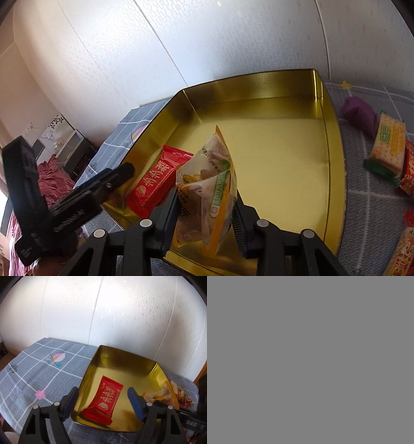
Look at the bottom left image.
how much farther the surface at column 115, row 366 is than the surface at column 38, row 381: 13.0cm.
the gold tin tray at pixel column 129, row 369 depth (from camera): 30.3cm.
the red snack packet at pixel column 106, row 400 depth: 15.5cm.
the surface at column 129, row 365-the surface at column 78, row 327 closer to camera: The surface at column 129, row 365.
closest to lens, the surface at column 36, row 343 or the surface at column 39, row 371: The surface at column 39, row 371.
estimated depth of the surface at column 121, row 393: 20.8cm.
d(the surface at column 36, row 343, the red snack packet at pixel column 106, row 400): 45.8cm.
